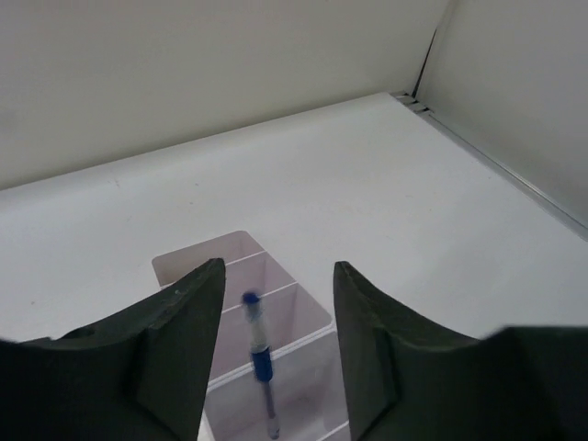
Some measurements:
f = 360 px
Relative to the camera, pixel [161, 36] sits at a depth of 42 cm.
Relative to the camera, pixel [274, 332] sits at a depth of 29 cm.
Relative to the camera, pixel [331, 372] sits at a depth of 26 cm.
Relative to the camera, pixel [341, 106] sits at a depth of 66 cm.
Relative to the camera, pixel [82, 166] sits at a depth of 48 cm.
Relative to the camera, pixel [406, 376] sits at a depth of 5 cm.
